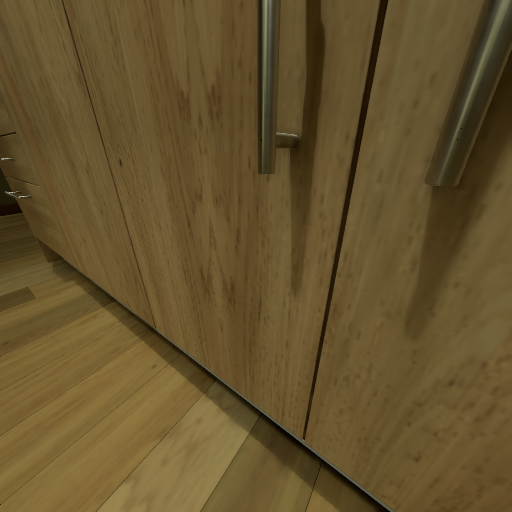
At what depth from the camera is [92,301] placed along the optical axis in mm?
844

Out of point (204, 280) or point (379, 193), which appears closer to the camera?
point (379, 193)

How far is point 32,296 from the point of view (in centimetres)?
87.4

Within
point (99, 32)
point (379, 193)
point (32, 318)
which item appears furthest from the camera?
point (32, 318)

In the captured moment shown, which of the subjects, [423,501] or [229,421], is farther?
[229,421]

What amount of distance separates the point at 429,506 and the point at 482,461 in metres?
0.104

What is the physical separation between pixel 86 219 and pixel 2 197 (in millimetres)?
2443

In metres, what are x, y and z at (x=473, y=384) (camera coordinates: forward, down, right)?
(0.152, 0.092, 0.155)

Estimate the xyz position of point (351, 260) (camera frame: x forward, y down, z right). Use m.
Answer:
(0.171, 0.004, 0.077)

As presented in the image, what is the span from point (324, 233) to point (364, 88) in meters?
0.095

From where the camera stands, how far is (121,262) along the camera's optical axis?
1.577 feet

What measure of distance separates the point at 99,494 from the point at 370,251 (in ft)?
1.927

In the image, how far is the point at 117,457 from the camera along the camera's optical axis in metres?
0.413

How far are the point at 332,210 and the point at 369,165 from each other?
38mm

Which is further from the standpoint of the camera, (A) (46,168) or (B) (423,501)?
(A) (46,168)

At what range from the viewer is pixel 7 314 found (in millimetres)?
779

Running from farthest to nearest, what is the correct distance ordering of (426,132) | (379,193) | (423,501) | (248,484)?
1. (248,484)
2. (423,501)
3. (379,193)
4. (426,132)

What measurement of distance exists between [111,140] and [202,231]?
20.9 centimetres

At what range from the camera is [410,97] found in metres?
0.118

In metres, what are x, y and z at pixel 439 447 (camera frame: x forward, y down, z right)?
(0.185, 0.167, 0.160)

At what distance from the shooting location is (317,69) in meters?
0.138

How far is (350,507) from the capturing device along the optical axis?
354mm

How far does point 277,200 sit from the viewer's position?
0.623 feet
